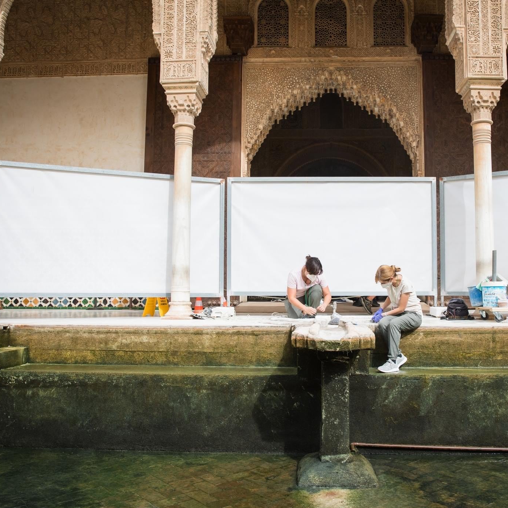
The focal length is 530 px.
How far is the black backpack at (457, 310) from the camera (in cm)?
523.4
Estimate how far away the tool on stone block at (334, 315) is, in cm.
431.2
